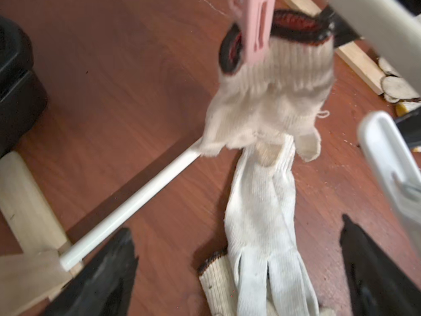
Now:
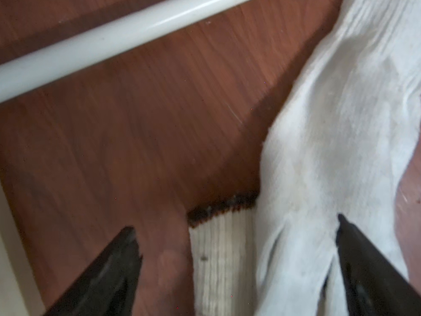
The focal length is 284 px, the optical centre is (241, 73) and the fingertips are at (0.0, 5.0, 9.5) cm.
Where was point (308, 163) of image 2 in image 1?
[247, 221]
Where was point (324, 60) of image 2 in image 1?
[242, 169]
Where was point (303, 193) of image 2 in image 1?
[247, 236]
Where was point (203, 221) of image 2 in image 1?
[205, 269]
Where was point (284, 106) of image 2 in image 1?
[229, 198]
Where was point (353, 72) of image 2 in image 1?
[254, 171]
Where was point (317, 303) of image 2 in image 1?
[266, 286]
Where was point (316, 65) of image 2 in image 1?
[239, 172]
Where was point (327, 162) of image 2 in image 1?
[254, 218]
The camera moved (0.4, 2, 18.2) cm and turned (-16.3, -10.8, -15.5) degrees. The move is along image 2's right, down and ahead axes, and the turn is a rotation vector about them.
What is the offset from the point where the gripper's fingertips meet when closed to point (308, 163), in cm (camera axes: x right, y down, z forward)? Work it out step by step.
In image 1: (247, 221)
Lens distortion: small, but non-square pixels can throw off triangulation
Estimated depth ≈ 13.6 cm
Right of the camera ≈ 3.2 cm
Down from the camera ≈ 4.0 cm
From the fingertips = (right, down, depth) − fingertips = (3.2, 4.0, 13.6) − (0.0, 5.0, 9.5) = (3.2, -1.0, 4.1) cm
Between the fingers? no
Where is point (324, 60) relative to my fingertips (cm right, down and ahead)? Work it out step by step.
In image 1: (242, 169)
Lens distortion: small, but non-square pixels can throw off triangulation
Estimated depth ≈ 14.8 cm
Right of the camera = (x − centre x) × depth / focal length = (324 − 241) × 14.8 / 284 = 4.3 cm
Down from the camera = (y − centre y) × depth / focal length = (60 − 73) × 14.8 / 284 = -0.7 cm
From the fingertips = (right, down, depth) − fingertips = (4.3, -0.7, 14.8) − (0.0, 5.0, 9.5) = (4.3, -5.7, 5.3) cm
Between the fingers? no
